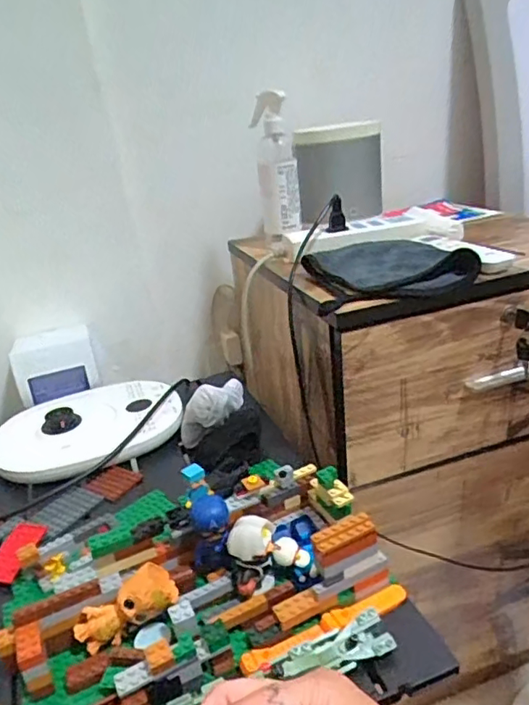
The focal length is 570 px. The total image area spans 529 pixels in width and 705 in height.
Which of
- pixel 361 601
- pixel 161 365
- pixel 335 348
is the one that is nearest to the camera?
pixel 361 601

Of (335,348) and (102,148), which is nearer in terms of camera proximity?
(335,348)

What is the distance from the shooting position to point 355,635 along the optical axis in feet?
1.337

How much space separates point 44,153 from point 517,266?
69.2cm

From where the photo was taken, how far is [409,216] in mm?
784

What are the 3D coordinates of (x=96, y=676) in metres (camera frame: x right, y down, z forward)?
(-0.121, 0.235, 0.409)

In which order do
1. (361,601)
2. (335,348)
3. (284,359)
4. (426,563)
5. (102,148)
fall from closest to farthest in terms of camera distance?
(361,601), (335,348), (426,563), (284,359), (102,148)

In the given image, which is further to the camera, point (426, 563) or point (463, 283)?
point (426, 563)

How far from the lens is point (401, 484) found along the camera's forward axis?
2.133 ft

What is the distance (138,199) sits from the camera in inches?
35.85

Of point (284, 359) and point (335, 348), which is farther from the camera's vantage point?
point (284, 359)

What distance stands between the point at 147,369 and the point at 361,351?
52.9cm

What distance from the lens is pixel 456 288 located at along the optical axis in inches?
23.12

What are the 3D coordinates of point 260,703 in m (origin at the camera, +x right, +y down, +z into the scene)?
(-0.002, 0.150, 0.243)

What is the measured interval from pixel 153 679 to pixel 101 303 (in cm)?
69.2

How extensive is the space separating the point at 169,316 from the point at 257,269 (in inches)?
11.45

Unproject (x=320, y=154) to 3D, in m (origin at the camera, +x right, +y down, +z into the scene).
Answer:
(0.084, -0.297, 0.855)

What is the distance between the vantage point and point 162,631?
0.427 meters

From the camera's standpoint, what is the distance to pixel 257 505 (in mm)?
496

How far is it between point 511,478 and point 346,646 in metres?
0.391

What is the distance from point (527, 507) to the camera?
73.3 centimetres

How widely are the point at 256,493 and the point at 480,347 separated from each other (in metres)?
0.300

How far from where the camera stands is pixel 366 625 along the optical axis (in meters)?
0.413
